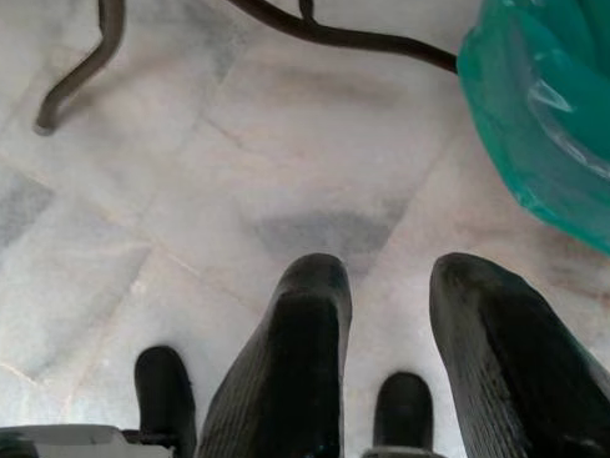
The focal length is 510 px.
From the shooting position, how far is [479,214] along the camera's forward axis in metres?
0.65

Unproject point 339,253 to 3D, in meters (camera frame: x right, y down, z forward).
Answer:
(0.046, 0.034, 0.668)

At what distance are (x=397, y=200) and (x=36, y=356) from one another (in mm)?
547

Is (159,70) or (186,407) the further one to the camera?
(159,70)

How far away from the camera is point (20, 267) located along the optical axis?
29.54 inches

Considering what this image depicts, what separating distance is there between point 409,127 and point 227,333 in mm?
369

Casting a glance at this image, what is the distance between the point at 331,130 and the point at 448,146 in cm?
16.0

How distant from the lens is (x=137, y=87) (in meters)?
0.77

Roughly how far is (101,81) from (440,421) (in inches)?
27.02

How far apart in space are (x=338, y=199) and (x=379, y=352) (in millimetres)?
209

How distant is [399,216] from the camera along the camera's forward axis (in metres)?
0.66

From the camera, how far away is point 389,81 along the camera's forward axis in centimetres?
69.6

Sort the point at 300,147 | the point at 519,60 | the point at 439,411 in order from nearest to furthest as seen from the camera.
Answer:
the point at 519,60, the point at 439,411, the point at 300,147

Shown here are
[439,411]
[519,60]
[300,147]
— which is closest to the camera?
[519,60]

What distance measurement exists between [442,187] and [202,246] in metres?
0.33

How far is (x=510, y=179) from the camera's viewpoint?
0.45 metres

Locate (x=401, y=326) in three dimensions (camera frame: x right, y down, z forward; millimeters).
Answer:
(123, 125, 638)

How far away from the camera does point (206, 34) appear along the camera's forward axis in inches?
30.00

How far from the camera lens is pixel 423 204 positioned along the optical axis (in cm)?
66.0

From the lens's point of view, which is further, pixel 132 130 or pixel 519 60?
pixel 132 130

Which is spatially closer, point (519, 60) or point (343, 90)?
point (519, 60)

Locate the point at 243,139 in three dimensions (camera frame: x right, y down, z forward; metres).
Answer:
(-0.086, -0.126, 0.719)

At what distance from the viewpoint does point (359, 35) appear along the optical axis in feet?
1.91
